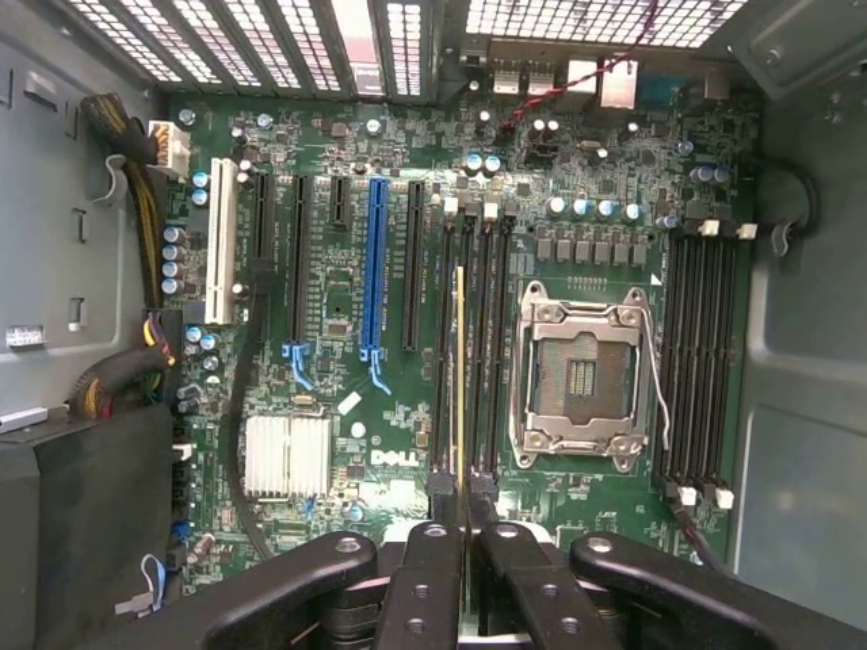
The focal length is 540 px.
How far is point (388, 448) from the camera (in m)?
0.295
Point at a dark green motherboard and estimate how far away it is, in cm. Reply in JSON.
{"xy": [340, 285], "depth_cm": 29.1}
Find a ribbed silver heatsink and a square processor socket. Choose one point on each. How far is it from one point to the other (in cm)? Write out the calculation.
Ribbed silver heatsink: pixel (287, 454), depth ≈ 28.9 cm
Square processor socket: pixel (576, 358), depth ≈ 29.2 cm
Gap across the image ≈ 16.6 cm
Depth gap = 29.2 - 28.9 = 0.3 cm
Distance = √(gap across the image² + depth gap²) = √(16.6² + 0.3²) = 16.6 cm
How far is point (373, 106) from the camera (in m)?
0.288
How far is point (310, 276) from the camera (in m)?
0.290
